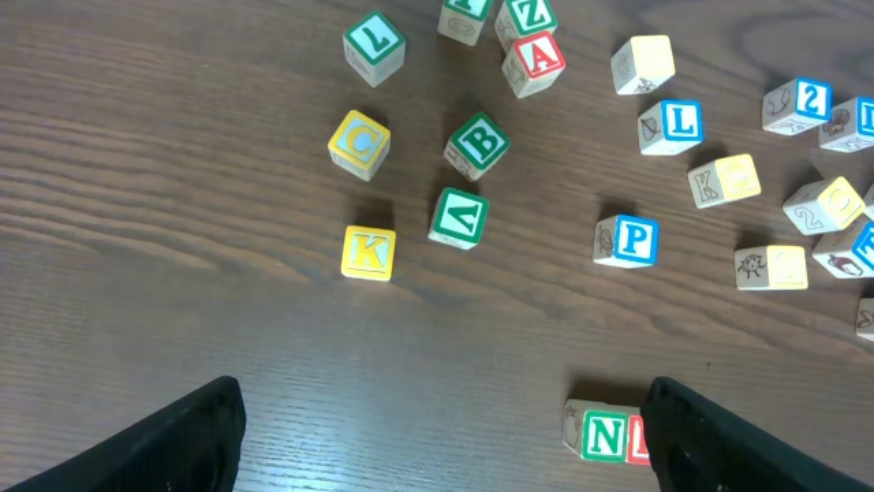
If you trim the photo inward from its right edge, which gets cut off first, the wooden cube at x=642, y=63 or the block at x=796, y=104?
the block
If you spun the picture half a turn, which of the yellow-topped cube at x=369, y=245 or the wooden cube at x=642, y=63 would sit higher in the frame?
the yellow-topped cube
If I want a cropped picture showing the wooden cube at x=642, y=63 without the yellow-topped cube at x=369, y=245, should I cut from the left or right side?
left
Suppose the block at x=796, y=104 and the yellow-topped cube at x=369, y=245 swapped positions. From the camera's view, which side of the yellow-topped cube at x=369, y=245 would the block at x=796, y=104 sit on, right or left?
left
